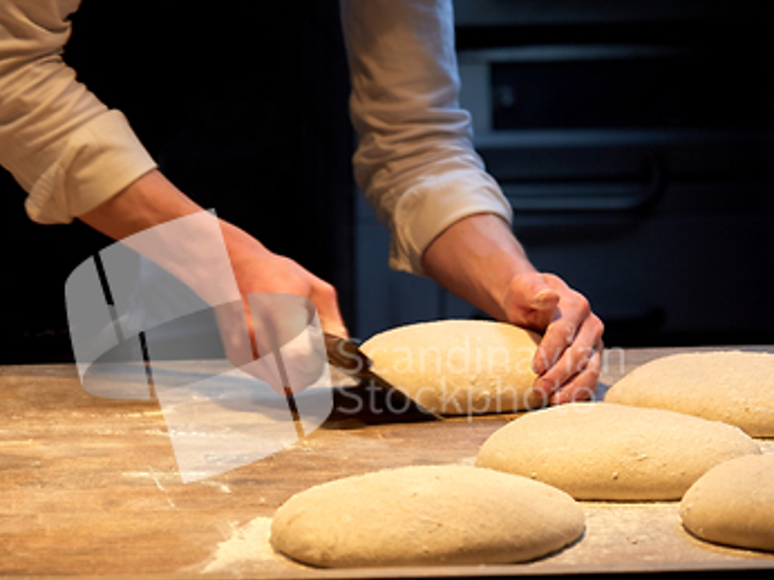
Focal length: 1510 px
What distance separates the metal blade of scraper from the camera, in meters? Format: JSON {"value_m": 1.6}
